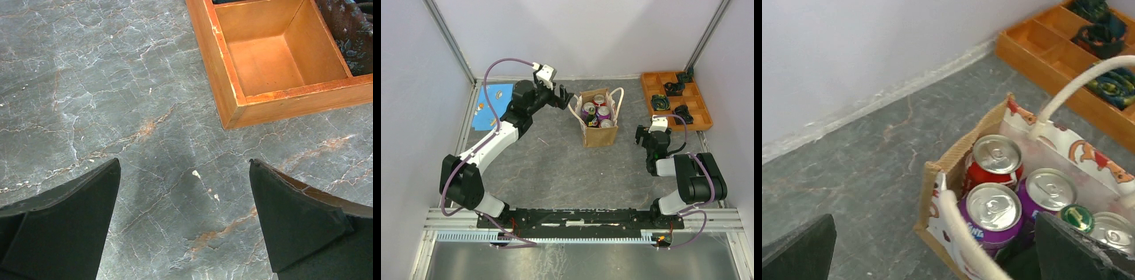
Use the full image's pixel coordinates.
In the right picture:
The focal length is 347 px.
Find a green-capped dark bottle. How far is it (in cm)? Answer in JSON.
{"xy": [1077, 218], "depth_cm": 25.0}
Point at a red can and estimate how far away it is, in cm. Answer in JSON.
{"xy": [995, 156], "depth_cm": 37.3}
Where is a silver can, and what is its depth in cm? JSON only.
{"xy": [1113, 233], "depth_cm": 32.6}
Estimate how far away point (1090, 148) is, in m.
0.340
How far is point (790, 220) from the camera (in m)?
0.439
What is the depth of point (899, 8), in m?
0.461
